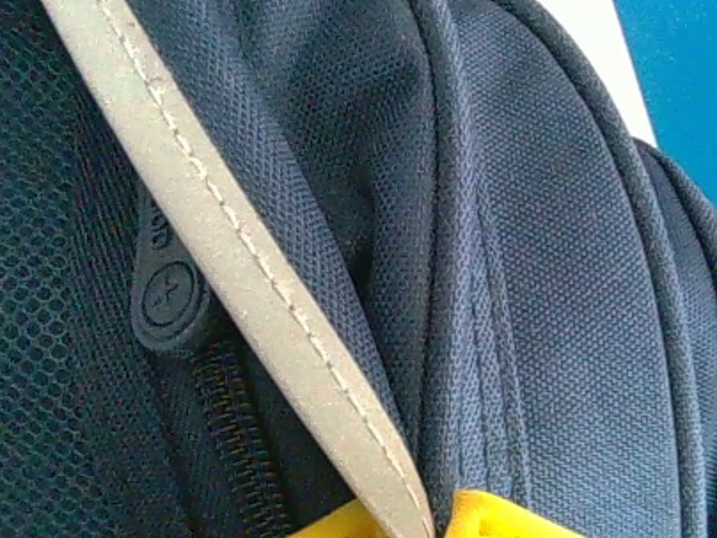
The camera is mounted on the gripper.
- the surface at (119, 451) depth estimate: 3.8 inches
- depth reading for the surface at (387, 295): 3.4 inches
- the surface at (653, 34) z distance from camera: 26.1 inches
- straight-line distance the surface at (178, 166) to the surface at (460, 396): 1.7 inches
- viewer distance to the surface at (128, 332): 3.9 inches
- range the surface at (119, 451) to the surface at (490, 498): 2.0 inches
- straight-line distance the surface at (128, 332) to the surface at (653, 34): 27.3 inches
